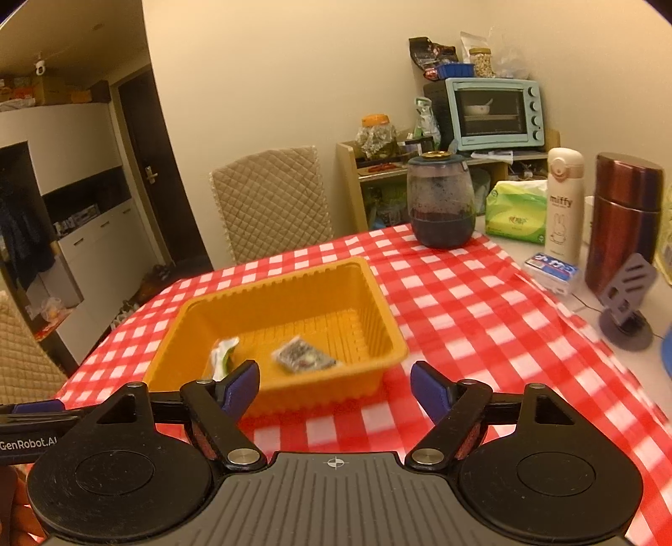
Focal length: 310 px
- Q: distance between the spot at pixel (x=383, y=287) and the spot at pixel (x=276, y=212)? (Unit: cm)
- Roughly 83.0 centimeters.
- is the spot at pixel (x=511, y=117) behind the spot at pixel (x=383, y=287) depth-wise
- Yes.
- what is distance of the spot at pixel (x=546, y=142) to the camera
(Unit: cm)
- Roughly 101.4 centimeters.
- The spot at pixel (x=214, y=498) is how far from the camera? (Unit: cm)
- Roughly 4.3 centimeters.
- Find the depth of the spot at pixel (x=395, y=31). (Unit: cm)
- Roughly 104.5 centimeters.
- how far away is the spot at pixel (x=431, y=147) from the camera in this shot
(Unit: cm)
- Roughly 109.8 centimeters.
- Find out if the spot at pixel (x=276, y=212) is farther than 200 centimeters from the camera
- No.
